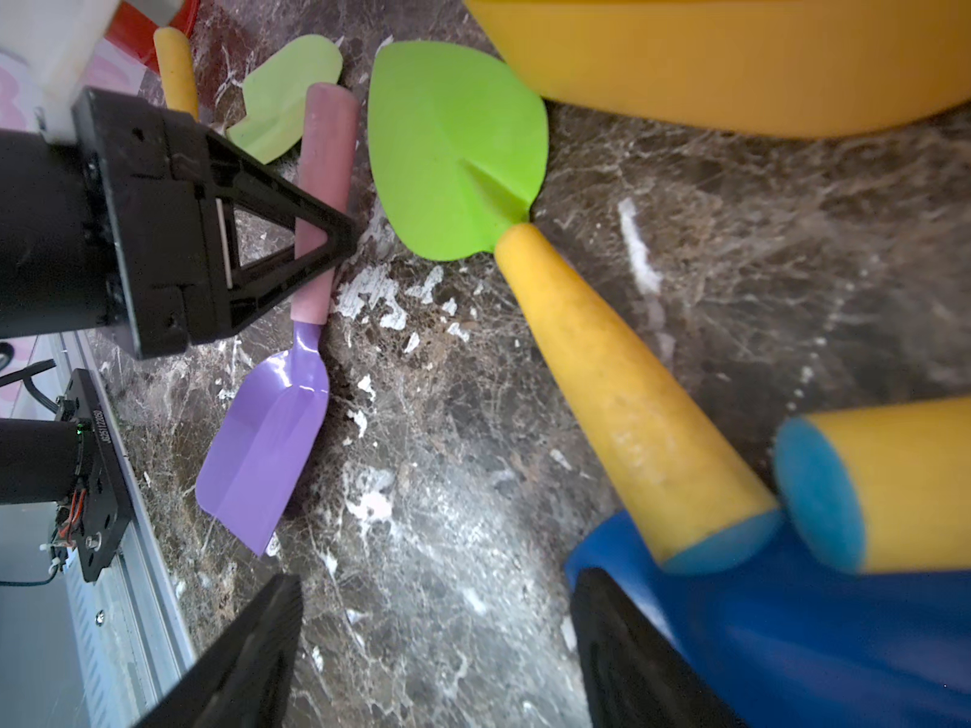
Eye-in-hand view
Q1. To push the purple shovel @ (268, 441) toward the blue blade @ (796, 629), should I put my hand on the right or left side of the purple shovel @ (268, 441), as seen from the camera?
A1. left

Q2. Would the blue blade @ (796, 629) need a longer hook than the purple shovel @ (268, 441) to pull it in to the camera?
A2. no

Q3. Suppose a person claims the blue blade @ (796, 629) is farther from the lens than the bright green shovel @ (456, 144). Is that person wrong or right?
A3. wrong

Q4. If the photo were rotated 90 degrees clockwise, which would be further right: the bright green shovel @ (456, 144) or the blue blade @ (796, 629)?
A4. the bright green shovel

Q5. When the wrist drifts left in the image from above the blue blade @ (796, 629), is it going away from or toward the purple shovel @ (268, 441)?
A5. toward

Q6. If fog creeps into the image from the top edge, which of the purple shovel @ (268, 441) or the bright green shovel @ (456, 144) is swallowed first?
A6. the bright green shovel

